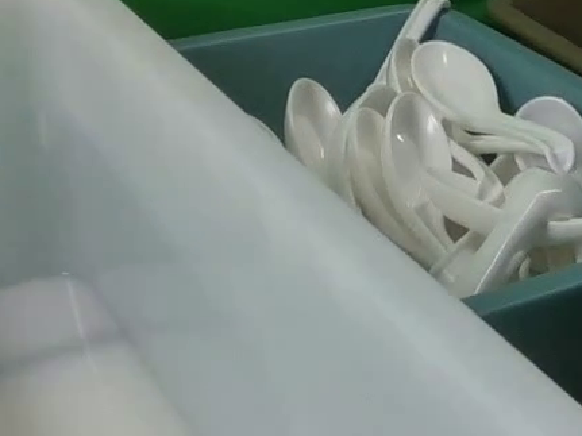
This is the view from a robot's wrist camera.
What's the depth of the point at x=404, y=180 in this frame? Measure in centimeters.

54.8 cm.

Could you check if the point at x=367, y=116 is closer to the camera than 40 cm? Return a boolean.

False

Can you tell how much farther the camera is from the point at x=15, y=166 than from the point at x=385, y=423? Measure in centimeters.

25.9 cm.

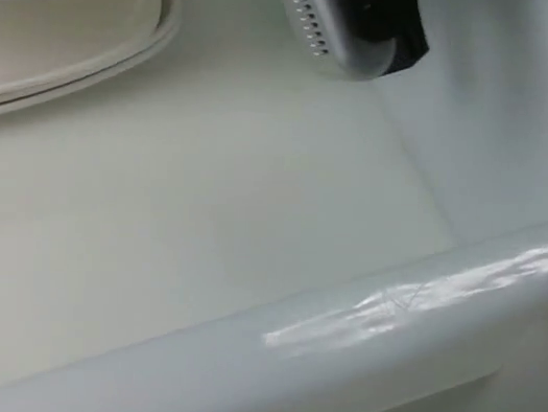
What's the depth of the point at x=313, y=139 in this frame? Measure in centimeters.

50.5 cm.

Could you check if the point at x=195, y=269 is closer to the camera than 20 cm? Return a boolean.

False

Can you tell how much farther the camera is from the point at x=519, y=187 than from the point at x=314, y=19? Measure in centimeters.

9.5 cm.

